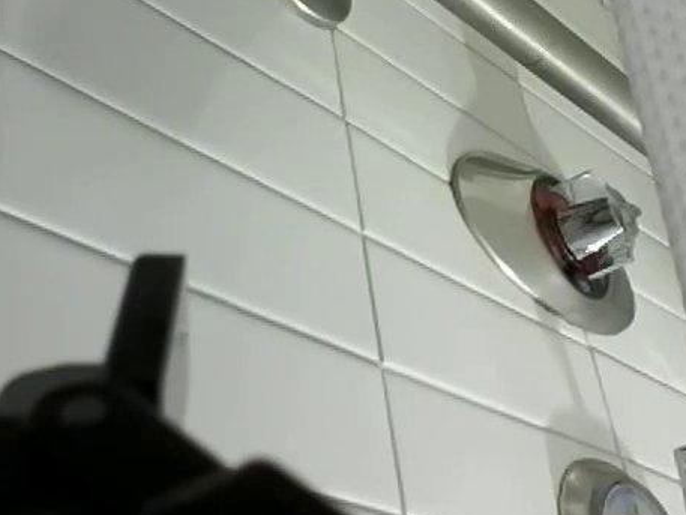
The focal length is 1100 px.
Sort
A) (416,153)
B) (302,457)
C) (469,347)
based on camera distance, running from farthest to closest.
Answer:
(416,153) > (469,347) > (302,457)

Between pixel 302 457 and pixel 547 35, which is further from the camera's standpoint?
pixel 547 35

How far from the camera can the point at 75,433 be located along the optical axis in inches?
4.29

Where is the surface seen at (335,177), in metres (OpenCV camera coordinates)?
(-0.004, -0.043, 0.587)

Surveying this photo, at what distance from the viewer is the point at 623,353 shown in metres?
0.760

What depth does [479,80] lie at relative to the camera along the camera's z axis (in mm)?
785

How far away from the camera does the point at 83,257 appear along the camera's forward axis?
42.2 centimetres

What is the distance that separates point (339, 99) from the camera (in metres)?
0.625

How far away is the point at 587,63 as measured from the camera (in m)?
0.731

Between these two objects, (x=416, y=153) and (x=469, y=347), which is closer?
(x=469, y=347)

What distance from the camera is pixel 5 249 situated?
1.295 feet

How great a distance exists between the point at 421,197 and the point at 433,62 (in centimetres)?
13.4

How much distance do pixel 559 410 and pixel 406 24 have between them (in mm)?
270

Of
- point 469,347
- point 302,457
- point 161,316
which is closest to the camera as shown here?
point 161,316

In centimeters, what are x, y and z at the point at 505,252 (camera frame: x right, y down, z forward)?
(9.8, -0.4, 67.8)

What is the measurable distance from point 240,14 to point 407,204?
14.4cm

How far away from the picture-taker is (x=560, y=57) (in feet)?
2.340

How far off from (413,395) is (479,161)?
0.726ft

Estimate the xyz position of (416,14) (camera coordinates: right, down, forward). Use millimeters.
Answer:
(50, -168, 753)

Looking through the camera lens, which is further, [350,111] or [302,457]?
[350,111]

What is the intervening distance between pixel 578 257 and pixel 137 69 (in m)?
0.338

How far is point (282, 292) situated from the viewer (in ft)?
1.668

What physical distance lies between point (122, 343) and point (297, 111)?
0.467m
